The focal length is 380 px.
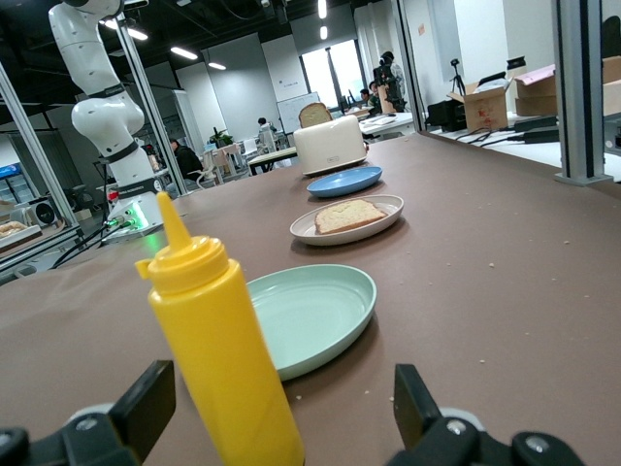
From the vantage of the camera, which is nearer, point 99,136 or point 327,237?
point 327,237

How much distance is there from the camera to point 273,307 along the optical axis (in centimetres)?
42.8

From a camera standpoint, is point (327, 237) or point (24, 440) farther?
point (327, 237)

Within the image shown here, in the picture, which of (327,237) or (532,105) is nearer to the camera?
(327,237)

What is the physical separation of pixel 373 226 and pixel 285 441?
0.39 m

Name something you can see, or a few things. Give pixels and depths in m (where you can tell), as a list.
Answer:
- blue plate [344,181]
- yellow squeeze bottle [218,340]: 0.180 m
- beige plate [388,206]
- mint-green plate [310,315]: 0.393 m
- white toaster [330,145]: 1.236 m

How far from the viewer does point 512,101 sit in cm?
146.1

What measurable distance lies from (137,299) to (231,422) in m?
0.46

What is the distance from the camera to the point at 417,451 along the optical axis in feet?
0.29

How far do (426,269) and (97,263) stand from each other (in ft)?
2.62

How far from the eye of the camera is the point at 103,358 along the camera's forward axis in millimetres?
433

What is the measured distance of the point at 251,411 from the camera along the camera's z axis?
19.5cm

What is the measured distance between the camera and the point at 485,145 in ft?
3.41

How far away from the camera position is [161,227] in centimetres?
113.3

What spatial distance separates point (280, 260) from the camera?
592 mm

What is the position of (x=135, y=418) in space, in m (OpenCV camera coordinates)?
(-0.056, 0.058, 0.117)

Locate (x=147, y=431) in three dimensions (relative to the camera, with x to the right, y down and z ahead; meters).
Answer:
(-0.056, 0.067, 0.126)

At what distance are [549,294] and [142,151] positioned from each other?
3.692 ft
